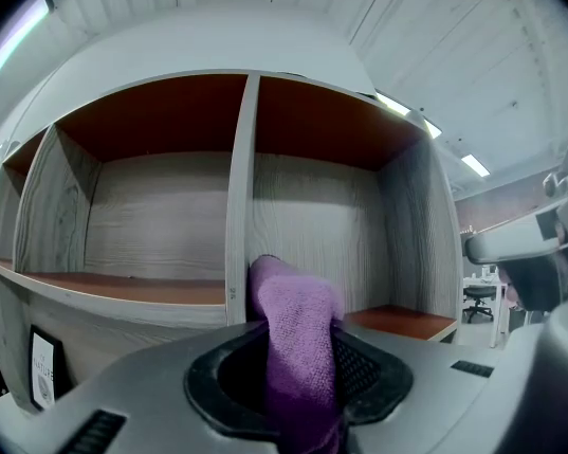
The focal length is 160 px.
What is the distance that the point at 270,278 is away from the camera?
101mm

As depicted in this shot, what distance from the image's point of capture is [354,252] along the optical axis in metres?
0.251

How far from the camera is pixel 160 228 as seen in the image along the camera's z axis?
0.208 metres

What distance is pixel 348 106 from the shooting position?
16.0 centimetres

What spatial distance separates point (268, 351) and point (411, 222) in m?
0.267

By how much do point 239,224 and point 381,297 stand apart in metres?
0.280

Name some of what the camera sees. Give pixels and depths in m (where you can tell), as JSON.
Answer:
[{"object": "cloth", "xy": [293, 316], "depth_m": 0.074}, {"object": "divider", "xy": [239, 191], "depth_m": 0.100}, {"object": "shelf", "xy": [136, 286]}]

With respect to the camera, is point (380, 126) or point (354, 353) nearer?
point (354, 353)

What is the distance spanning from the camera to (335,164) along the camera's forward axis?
0.923 feet

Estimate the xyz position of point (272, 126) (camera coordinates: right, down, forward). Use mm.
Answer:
(-17, -138, 202)

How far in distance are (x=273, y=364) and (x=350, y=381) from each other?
0.141 feet

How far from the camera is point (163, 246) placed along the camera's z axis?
8.00 inches

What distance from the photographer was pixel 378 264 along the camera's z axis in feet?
0.835

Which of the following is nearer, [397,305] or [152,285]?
[152,285]

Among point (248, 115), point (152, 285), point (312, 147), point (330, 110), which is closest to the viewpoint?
point (248, 115)

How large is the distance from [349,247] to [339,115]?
19.6 cm

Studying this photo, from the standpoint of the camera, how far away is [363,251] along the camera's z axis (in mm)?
254

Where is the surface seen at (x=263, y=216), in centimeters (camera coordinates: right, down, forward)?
(-3.0, -1.6, 23.7)
